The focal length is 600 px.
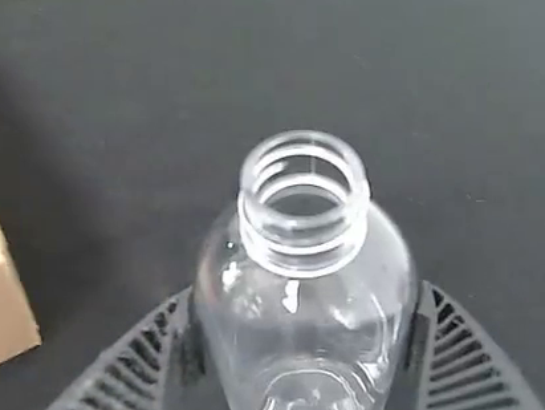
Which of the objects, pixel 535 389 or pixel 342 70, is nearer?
pixel 535 389

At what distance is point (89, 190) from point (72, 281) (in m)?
0.040

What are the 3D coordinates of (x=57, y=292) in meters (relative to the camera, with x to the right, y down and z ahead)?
(-0.073, 0.030, 0.206)

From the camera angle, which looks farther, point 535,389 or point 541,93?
point 541,93

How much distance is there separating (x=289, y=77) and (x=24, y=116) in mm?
114

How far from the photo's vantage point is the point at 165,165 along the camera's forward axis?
0.795 feet

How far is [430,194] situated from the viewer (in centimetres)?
24.7

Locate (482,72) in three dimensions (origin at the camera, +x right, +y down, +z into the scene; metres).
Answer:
(0.102, -0.064, 0.294)

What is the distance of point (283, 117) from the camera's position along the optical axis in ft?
0.865

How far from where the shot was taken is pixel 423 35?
306mm

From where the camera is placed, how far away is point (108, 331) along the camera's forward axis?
0.200 m

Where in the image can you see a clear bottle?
(304, 319)

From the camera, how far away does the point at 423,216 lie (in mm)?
241

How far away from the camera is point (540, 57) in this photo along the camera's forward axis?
30.6 cm

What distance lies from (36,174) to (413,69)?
17.6cm

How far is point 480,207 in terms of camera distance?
0.807ft

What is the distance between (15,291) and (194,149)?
104mm

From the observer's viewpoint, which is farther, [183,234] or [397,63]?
[397,63]
